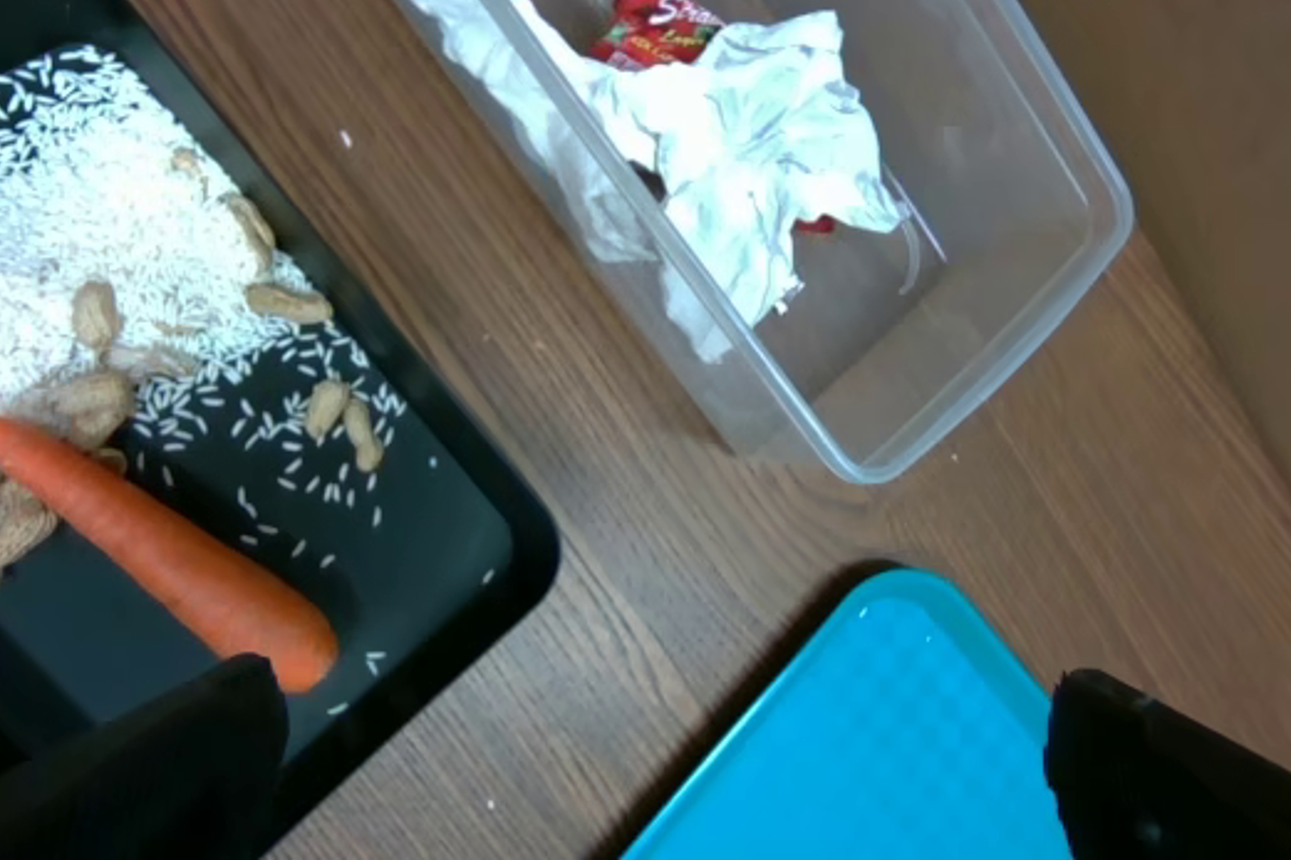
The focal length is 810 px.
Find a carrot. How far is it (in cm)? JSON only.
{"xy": [234, 603], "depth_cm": 26.4}
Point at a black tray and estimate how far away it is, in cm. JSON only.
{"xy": [18, 662], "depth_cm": 26.4}
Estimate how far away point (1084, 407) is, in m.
0.45
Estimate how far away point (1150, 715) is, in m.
0.08
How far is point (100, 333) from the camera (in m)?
0.27
